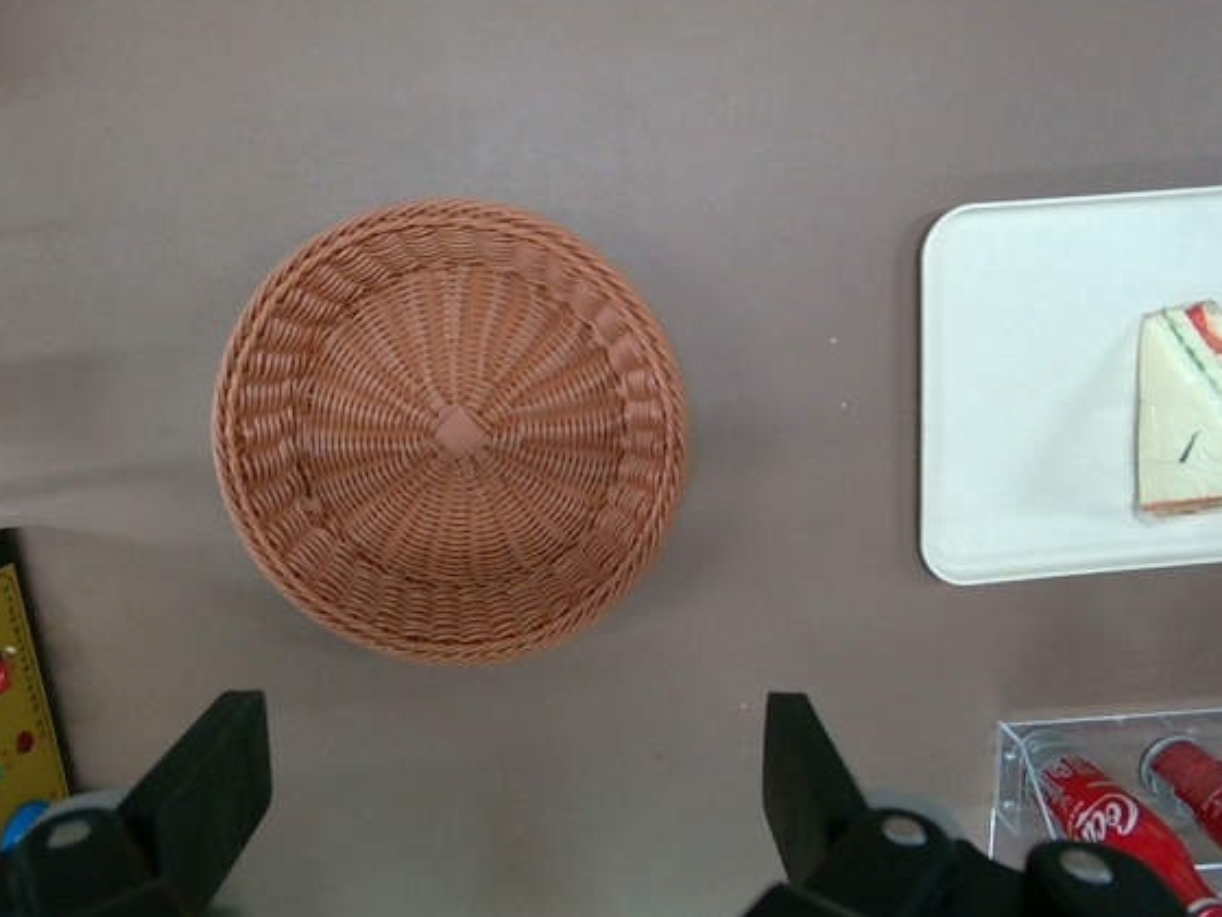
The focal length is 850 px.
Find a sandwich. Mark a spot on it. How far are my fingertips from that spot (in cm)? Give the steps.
Where the fingertips would meet: at (523, 706), depth ~ 16.3 cm
Sandwich: at (1203, 411), depth ~ 53.2 cm
Forward = object depth - fingertip depth = 53.2 - 16.3 = 36.9 cm
Right of the fingertips ~ 40.3 cm
Down from the fingertips ~ -6.7 cm
Straight-line distance = sqrt(forward**2 + right**2 + down**2) = sqrt(36.9**2 + 40.3**2 + (-6.7)**2) = 55.1 cm
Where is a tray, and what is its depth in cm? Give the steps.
Pixel: (1017, 402)
Opposite edges: (1099, 197), (1099, 570)
Size in the image = 570 - 197 = 373 px
Real size ~ 26.4 cm
Distance = focal length * real size / size in the image = 850 * 26.4 / 373 = 60.2 cm
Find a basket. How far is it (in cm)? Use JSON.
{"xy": [454, 431], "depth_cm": 56.6}
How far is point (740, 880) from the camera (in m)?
0.656
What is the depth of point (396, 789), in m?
0.629
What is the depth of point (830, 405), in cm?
58.5
